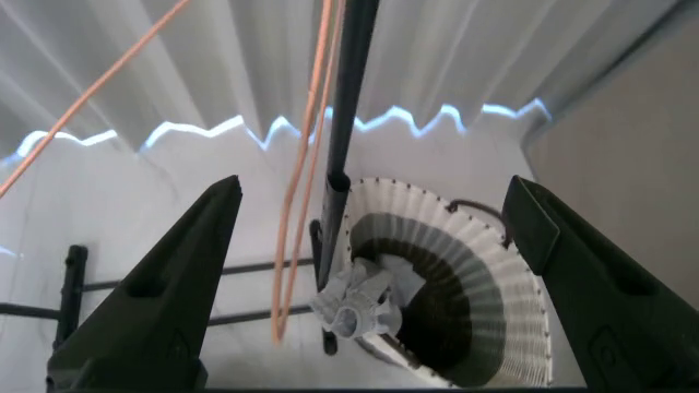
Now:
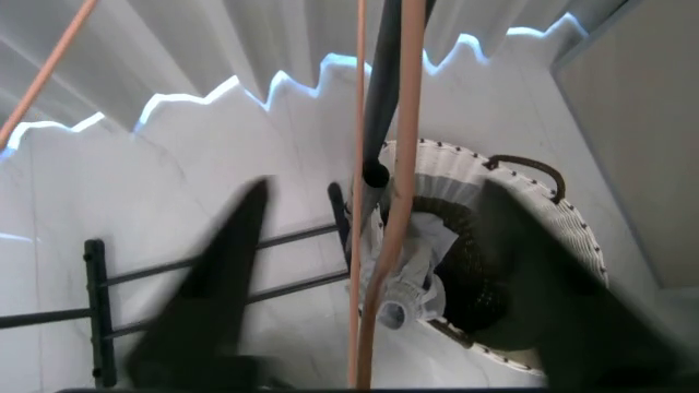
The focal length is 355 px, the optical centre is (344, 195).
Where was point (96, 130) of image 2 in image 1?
[104, 146]
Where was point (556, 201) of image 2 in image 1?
[506, 245]
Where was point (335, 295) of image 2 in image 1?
[303, 327]
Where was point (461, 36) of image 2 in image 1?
[444, 107]
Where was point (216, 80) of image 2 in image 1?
[223, 117]
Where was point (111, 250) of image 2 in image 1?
[94, 258]
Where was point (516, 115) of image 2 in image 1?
[487, 180]
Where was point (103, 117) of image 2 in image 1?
[114, 135]
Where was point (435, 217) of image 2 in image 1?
[405, 261]
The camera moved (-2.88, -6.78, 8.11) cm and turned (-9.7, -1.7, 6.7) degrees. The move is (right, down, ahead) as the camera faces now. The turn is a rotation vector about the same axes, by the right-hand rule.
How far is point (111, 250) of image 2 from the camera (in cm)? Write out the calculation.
In image 1: (94, 258)
Lens distortion: small
With the camera's turn undone = (94, 258) rotated by (9.7, 1.7, -6.7) degrees = (120, 224)
Shift in y = 224 - 250 = -26 px
Pixels from centre = 224 - 195 = 29 px
Depth = (focal length · move down - pixels from centre · move ahead) / shift = (355 · (-6.78) - 29 · 8.11) / (-26) = (-2406.9 - 235.19) / (-26) = -2642.09 / (-26) = 101.6 cm
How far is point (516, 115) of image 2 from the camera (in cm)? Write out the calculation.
In image 1: (487, 180)
Lens distortion: small
With the camera's turn undone = (487, 180) rotated by (9.7, 1.7, -6.7) degrees = (497, 100)
Shift in x = 497 - 516 = -19 px
Pixels from centre = 497 - 344 = 153 px
Depth = (focal length · move right - pixels from centre · move ahead) / shift = (355 · (-2.88) - 153 · 8.11) / (-19) = (-1022.4 - 1240.83) / (-19) = -2263.23 / (-19) = 119.1 cm
